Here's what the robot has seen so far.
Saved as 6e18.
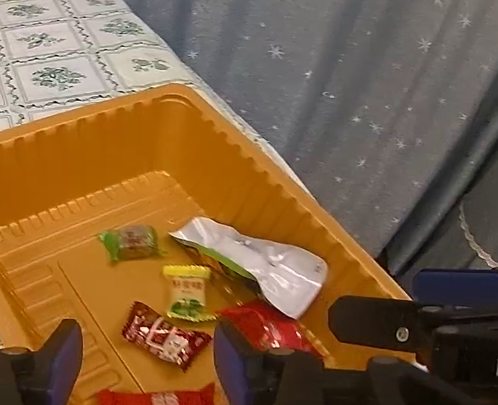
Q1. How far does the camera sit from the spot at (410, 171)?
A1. About 123.9 cm.

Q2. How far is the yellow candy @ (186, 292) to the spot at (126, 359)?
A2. About 5.9 cm.

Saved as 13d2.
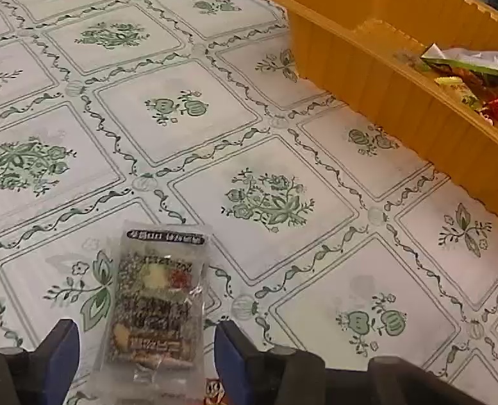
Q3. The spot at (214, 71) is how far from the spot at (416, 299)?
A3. About 20.1 cm.

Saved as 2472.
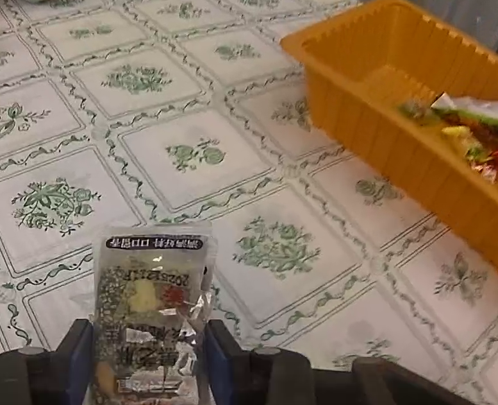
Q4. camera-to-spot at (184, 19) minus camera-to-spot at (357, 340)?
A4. About 18.0 cm.

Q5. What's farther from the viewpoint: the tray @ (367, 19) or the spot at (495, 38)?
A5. The spot at (495, 38).

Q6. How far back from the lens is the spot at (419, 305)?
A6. About 28.0 cm.

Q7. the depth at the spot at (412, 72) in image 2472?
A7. About 45.6 cm.

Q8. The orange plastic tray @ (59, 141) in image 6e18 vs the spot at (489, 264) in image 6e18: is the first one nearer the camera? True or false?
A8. True.

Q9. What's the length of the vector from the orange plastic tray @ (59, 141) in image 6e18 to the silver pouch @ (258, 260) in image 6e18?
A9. About 15.9 cm.

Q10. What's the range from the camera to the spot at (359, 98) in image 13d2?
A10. About 32.0 cm.

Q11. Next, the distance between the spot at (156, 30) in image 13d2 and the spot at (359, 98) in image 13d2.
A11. About 15.9 cm.

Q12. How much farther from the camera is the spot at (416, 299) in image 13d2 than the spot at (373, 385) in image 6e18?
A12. 16.0 cm.

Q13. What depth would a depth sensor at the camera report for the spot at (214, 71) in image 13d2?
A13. About 32.8 cm.

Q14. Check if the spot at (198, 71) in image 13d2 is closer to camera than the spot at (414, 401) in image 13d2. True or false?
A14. False.

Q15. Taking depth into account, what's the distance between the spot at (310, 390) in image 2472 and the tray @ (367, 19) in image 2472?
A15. About 38.4 cm.

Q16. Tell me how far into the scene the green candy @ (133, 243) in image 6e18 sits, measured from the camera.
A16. About 31.7 cm.

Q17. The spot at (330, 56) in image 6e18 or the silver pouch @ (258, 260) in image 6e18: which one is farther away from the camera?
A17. The spot at (330, 56) in image 6e18.

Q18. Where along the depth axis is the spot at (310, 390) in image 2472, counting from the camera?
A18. About 8.6 cm.

